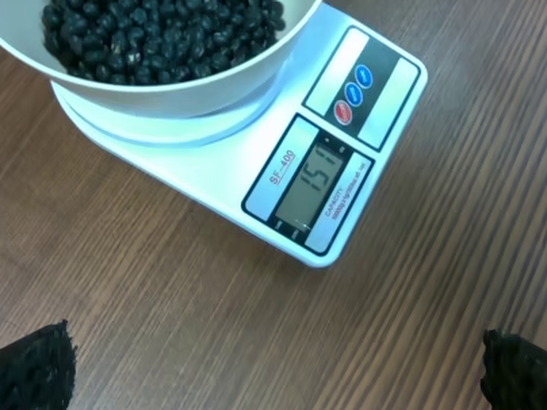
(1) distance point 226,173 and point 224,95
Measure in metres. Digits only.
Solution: 0.060
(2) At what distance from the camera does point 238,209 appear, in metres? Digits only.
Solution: 0.246
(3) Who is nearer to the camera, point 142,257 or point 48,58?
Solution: point 48,58
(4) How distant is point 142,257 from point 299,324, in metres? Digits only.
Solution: 0.099
